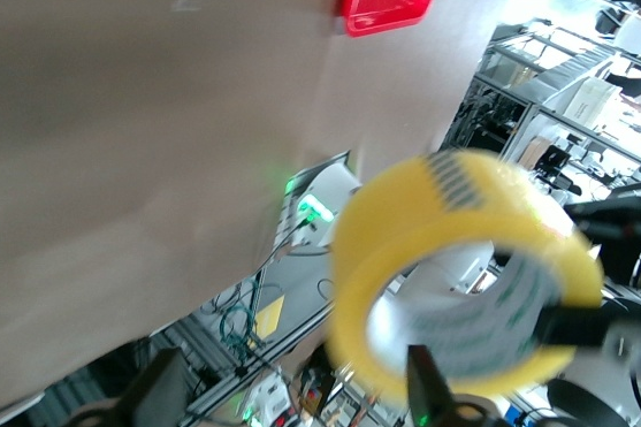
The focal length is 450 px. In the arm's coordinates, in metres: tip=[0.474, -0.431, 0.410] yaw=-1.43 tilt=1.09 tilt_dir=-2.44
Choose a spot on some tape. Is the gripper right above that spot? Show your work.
Tape: at (440, 200)
Where the gripper would land: left of the image
Gap right in the image: about 0.125 m
Gap up in the image: about -0.042 m
Image right, in the arm's axes = (cos(yaw), sin(yaw)) = (cos(-1.43), sin(-1.43)) = (0.140, -0.990)
Image up, in the arm's axes = (-sin(yaw), cos(yaw)) = (0.990, 0.140)
Move = gap right * image right + gap up * image up = 0.125 * (0.140, -0.990) + (-0.042) * (0.990, 0.140) = (-0.024, -0.130) m
Goal = tip + move = (0.474, -0.431) + (-0.024, -0.130) = (0.450, -0.561) m
Length of the move = sqrt((-0.024)^2 + (-0.130)^2) = 0.132 m
Lined up (within 0.02 m)? 0.132 >= 0.02, so no
